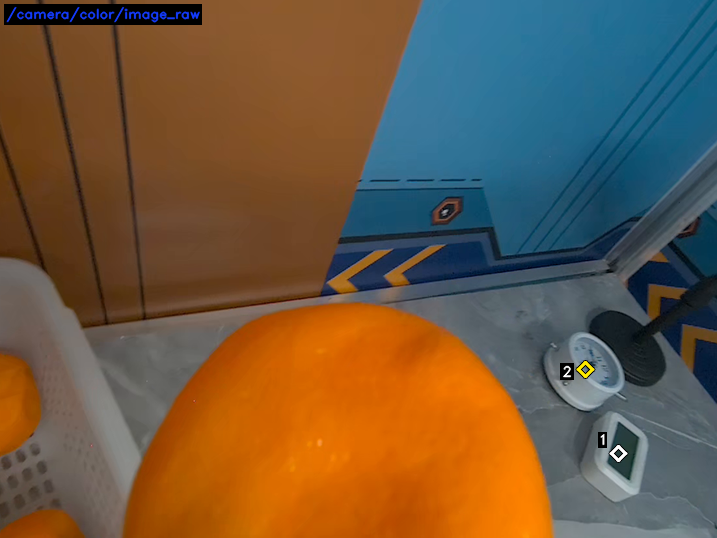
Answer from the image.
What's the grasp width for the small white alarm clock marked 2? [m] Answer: 0.094 m
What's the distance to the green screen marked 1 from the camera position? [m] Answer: 0.493 m
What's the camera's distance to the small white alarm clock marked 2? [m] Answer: 0.534 m
